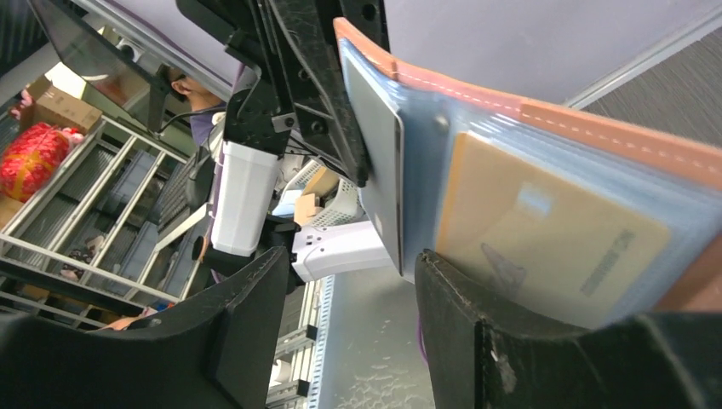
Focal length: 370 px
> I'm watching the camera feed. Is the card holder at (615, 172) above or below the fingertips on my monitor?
above
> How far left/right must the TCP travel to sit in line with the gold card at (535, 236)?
right: 5.3 cm
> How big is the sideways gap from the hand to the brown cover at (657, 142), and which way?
right: 6.3 cm
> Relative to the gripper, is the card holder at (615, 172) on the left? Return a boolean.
false
